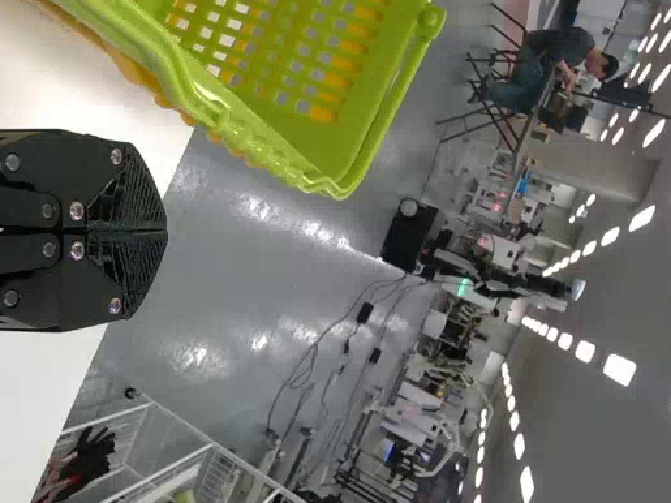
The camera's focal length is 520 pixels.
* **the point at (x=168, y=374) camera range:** 212cm.
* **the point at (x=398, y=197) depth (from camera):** 427cm.
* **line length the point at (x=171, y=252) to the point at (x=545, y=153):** 796cm.
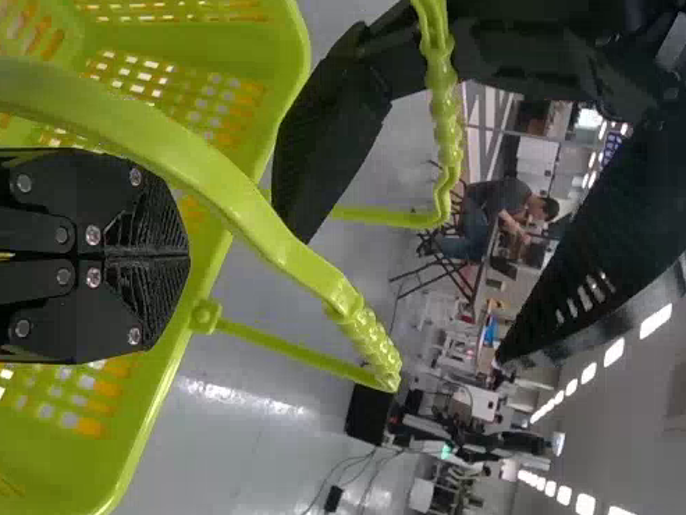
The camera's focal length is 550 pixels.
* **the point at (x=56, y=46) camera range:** 41cm.
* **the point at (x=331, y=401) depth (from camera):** 387cm.
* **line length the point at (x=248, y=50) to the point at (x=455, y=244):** 446cm.
